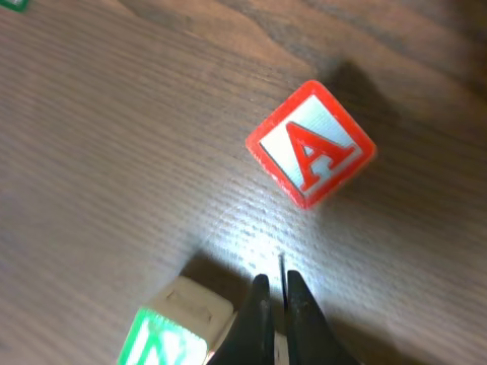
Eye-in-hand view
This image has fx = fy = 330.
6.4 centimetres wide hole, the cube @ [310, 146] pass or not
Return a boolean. True
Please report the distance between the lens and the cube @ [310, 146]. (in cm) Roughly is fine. 10 centimetres
